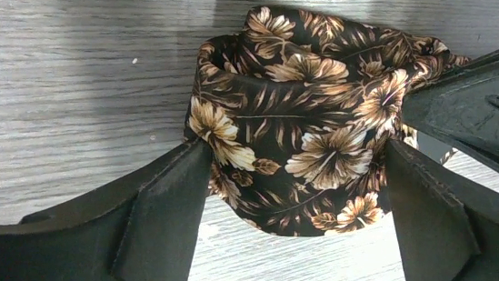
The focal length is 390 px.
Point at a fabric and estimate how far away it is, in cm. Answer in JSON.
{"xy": [304, 84], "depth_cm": 12.5}
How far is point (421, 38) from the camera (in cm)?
17.1
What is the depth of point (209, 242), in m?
0.17
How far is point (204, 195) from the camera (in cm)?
14.0
